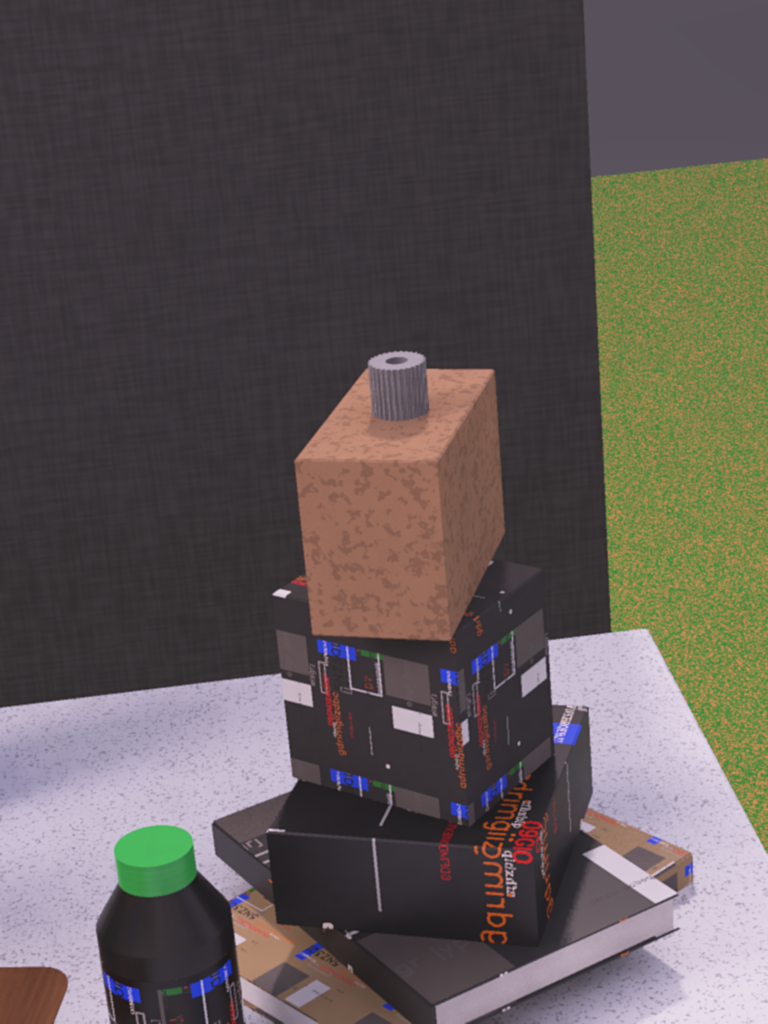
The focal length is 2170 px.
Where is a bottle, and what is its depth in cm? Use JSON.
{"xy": [167, 936], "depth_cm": 80.9}
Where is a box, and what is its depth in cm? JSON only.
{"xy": [423, 701], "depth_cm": 85.7}
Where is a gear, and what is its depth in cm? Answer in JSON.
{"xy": [398, 386], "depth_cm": 83.8}
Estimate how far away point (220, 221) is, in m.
1.25
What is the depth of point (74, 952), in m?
0.95
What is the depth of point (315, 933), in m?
0.91
